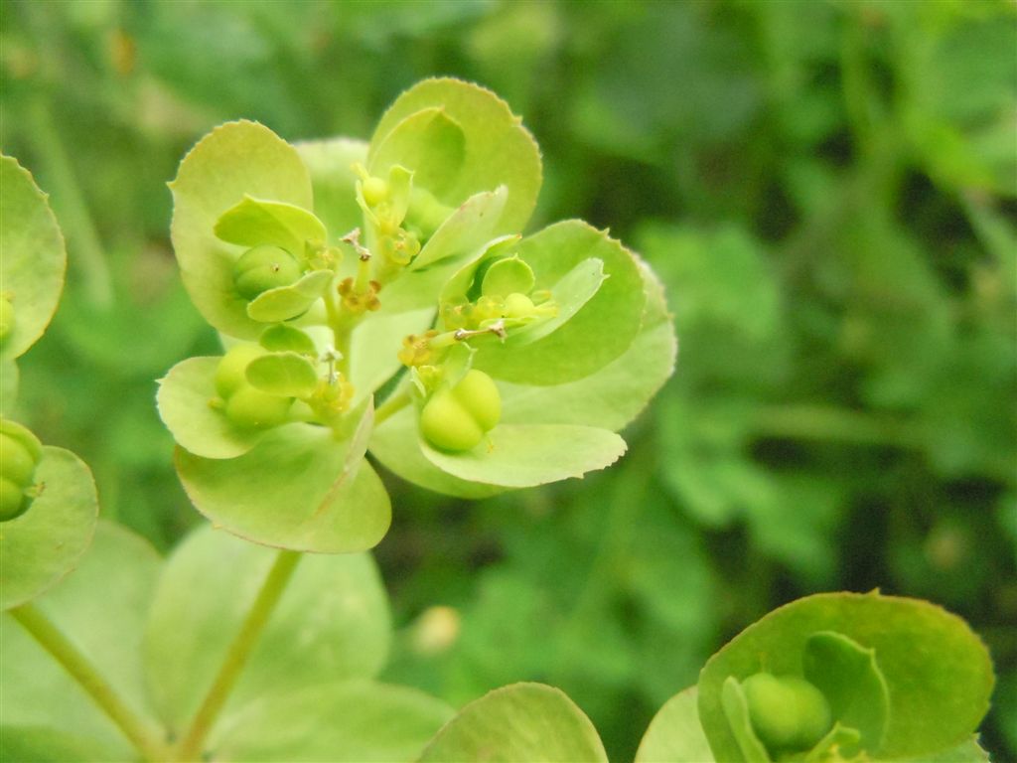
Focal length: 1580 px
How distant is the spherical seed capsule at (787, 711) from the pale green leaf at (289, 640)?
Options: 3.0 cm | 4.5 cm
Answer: 3.0 cm
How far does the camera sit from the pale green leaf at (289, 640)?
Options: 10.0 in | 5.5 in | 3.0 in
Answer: 3.0 in
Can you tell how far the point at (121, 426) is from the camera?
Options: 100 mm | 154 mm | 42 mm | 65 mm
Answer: 100 mm
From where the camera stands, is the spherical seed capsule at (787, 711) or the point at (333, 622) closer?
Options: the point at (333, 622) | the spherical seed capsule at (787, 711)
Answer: the spherical seed capsule at (787, 711)
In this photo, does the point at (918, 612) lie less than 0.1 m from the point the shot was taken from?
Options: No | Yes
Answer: Yes
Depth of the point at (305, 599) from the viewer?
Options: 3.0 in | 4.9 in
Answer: 3.0 in
